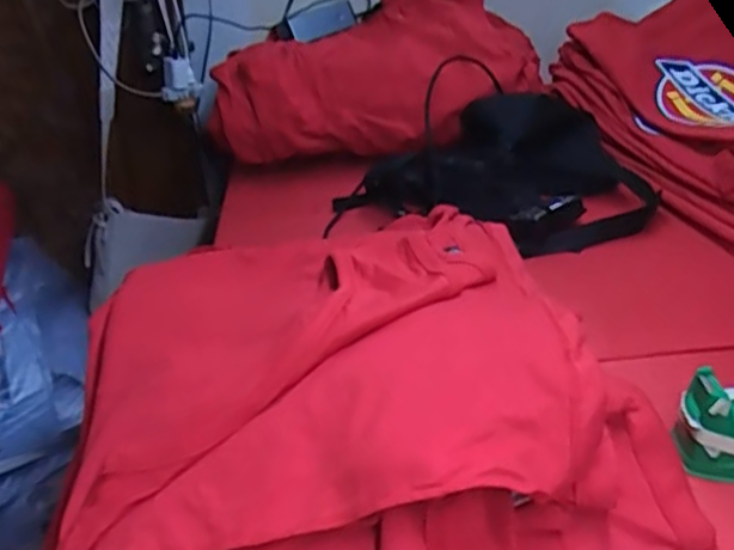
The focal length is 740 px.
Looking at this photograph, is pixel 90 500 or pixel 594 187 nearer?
pixel 90 500

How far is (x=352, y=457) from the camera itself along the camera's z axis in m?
0.429

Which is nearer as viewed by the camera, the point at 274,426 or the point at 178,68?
the point at 274,426

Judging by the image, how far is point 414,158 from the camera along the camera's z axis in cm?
93.9

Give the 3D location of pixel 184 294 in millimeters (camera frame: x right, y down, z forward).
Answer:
(-159, 17, 648)

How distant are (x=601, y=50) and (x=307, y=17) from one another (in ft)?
1.636

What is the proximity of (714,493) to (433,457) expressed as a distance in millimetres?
271

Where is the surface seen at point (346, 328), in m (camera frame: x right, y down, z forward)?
(-0.014, 0.036, 0.504)

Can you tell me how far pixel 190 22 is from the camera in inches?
47.26

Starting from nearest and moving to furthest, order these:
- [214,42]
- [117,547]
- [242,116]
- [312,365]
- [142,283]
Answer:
1. [117,547]
2. [312,365]
3. [142,283]
4. [242,116]
5. [214,42]

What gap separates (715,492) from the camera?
556mm

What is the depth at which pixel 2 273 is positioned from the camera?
124.4cm

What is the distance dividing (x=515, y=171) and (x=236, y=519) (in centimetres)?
64.3

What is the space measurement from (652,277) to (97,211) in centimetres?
90.0

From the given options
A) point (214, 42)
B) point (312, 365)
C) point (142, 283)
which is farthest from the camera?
point (214, 42)

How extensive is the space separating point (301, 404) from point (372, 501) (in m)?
0.088

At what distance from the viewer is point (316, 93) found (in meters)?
1.088

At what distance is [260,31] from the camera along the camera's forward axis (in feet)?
4.226

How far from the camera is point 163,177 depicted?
4.282 feet

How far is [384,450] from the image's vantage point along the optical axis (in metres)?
0.421

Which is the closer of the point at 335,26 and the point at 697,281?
the point at 697,281

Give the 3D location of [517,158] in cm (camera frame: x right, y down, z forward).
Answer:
(19.5, -15.1, 96.2)

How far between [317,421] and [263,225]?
1.906 feet
